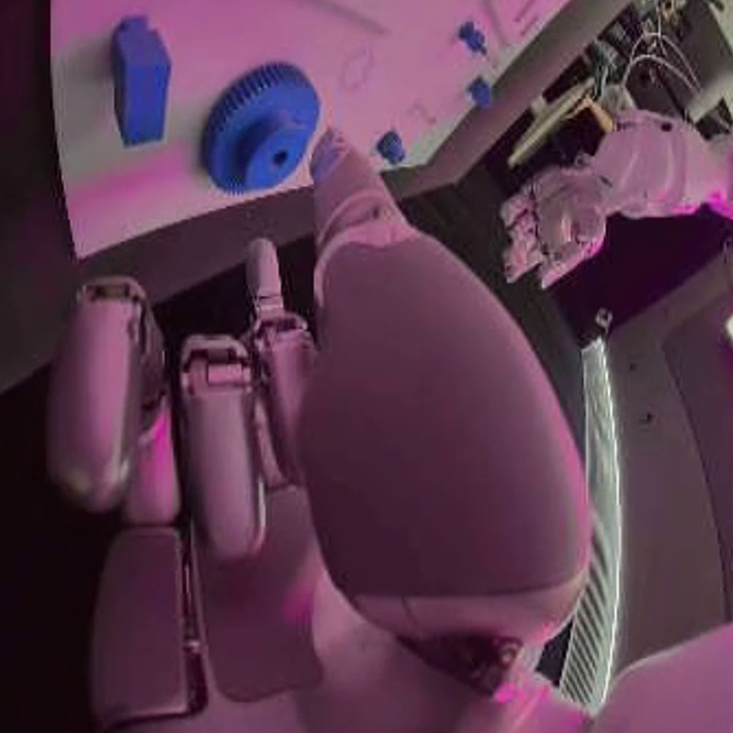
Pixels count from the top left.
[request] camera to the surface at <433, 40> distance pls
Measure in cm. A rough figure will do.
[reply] 14 cm
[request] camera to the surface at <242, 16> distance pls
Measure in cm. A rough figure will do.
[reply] 7 cm
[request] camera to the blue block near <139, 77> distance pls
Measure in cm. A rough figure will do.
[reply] 4 cm
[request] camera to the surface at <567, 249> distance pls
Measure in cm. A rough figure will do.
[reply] 28 cm
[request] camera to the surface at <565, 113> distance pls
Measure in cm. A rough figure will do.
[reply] 109 cm
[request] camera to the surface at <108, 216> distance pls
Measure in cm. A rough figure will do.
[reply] 9 cm
